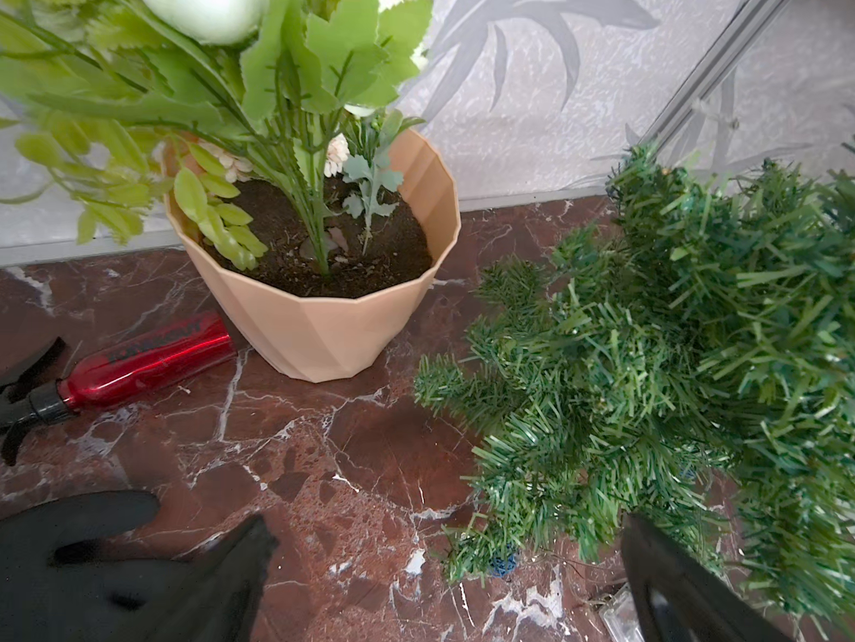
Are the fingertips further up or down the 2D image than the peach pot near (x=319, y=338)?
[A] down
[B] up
A

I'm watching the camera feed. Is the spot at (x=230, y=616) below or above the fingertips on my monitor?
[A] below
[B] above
A

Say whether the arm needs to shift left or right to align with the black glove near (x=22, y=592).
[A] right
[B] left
B

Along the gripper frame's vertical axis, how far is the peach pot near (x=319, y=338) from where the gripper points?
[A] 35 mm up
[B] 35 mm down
B

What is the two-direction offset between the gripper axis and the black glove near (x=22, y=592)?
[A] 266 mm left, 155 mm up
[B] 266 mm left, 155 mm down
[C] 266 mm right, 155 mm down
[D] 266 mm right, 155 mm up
B

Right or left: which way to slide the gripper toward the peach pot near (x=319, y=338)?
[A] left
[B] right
A

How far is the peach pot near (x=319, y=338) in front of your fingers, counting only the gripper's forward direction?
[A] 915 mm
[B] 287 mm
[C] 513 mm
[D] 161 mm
D

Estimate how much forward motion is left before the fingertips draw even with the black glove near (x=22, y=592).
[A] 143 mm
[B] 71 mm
B

